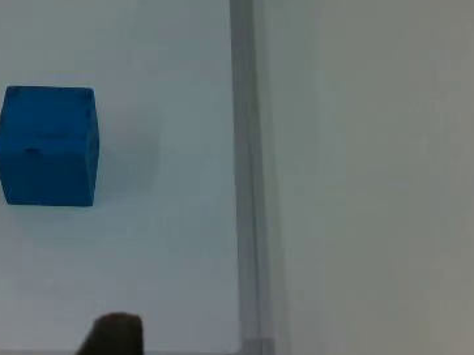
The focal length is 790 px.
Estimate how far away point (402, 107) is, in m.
0.51
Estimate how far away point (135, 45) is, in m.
0.55
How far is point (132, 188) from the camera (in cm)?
46.7
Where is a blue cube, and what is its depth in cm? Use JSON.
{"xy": [46, 148], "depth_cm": 41.9}
